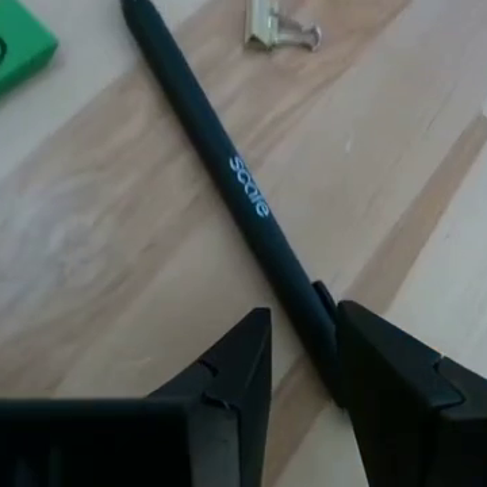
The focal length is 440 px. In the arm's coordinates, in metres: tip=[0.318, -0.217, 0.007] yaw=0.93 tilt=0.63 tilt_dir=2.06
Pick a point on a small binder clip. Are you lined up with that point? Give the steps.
Small binder clip: at (273, 29)
Spot straight below the gripper: (297, 325)
Offset right in the image ~ -0.004 m
Offset up in the image ~ 0.094 m
Image right, in the arm's axes = (cos(yaw), sin(yaw)) = (cos(0.93), sin(0.93)) = (0.598, 0.802)
Image up, in the arm's axes = (-sin(yaw), cos(yaw)) = (-0.802, 0.598)
Move = offset right * image right + offset up * image up = -0.004 * (0.598, 0.802) + 0.094 * (-0.802, 0.598) = (-0.078, 0.053) m
New position = tip + move = (0.318, -0.217) + (-0.078, 0.053) = (0.240, -0.164) m
Distance to move = sqrt((-0.078)**2 + 0.053**2) = 0.094 m
Lined up (within 0.02 m)? 0.094 >= 0.02, so no
